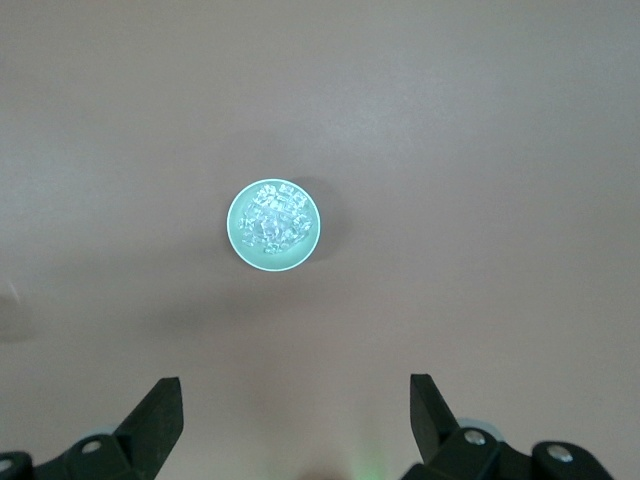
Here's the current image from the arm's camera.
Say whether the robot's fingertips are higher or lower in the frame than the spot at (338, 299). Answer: lower
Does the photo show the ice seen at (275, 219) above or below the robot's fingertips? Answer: above
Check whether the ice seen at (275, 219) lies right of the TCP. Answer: no
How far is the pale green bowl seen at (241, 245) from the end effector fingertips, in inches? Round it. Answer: 17 inches
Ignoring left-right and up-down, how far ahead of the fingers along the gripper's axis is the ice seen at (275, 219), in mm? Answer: 428 millimeters
